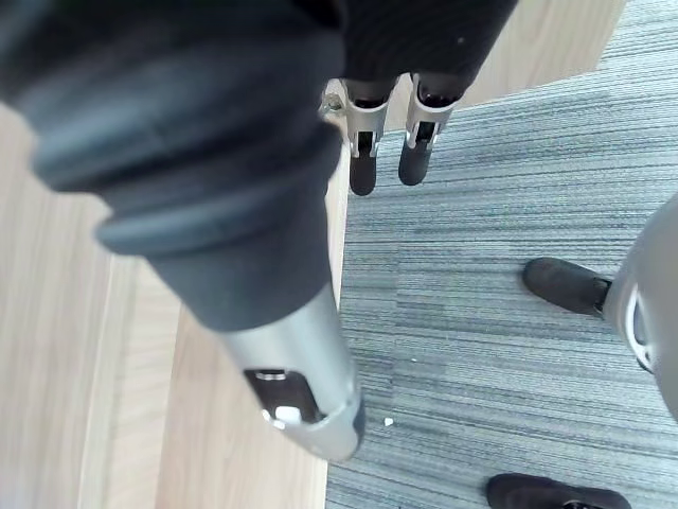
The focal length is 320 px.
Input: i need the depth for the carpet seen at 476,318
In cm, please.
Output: 57cm
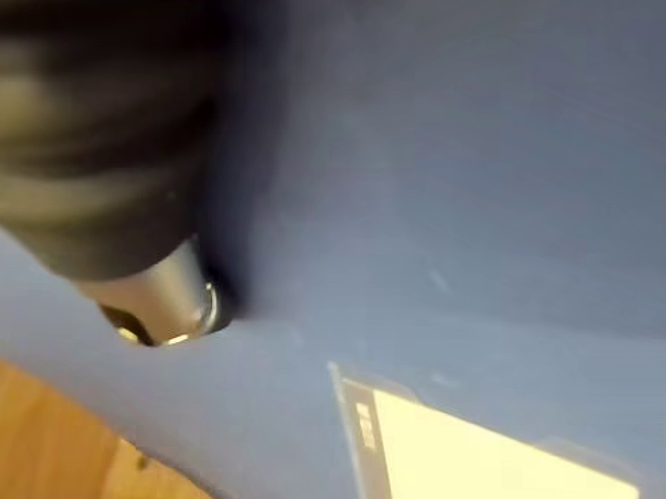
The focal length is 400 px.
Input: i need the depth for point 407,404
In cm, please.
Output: 9cm
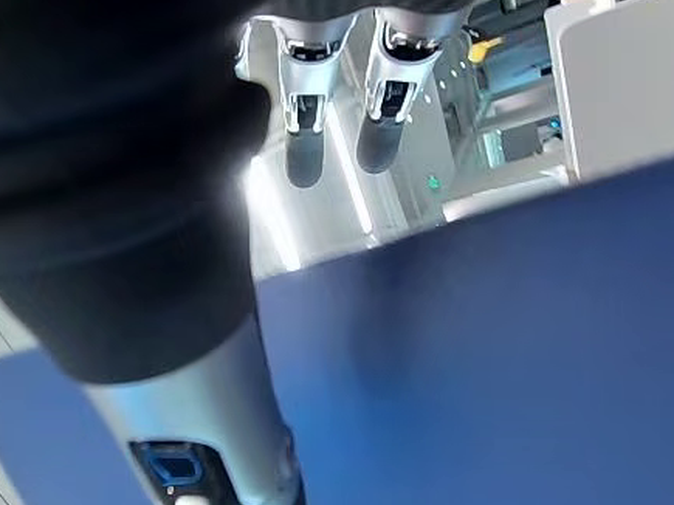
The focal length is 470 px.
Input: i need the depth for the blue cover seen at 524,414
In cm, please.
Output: 12cm
